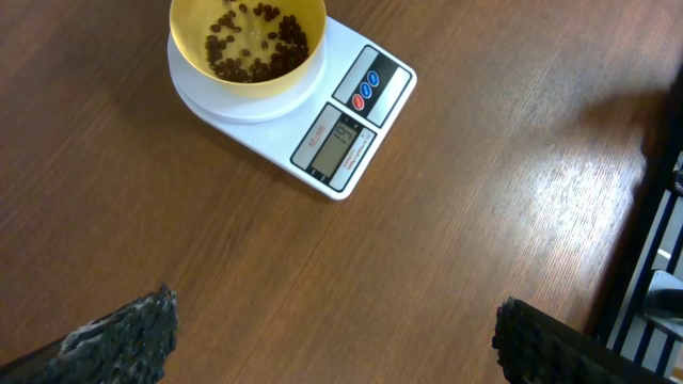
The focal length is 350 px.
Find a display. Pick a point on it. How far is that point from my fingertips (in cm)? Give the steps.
Where the fingertips would meet: pixel (338, 315), depth ≈ 9.5 cm
Display: pixel (343, 137), depth ≈ 32.1 cm
Forward = object depth − fingertip depth = 32.1 − 9.5 = 22.6 cm
Right of the fingertips ≈ 0.2 cm
Down from the fingertips ≈ -8.5 cm
Total distance = √(forward² + right² + down²) = √(22.6² + 0.2² + (-8.5)²) = 24.1 cm
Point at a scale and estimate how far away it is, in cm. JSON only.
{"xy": [316, 127], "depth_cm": 31.8}
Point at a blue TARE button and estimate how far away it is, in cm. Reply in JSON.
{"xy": [374, 78], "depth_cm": 33.4}
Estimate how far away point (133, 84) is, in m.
0.34
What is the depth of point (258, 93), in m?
0.28
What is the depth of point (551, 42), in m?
0.38
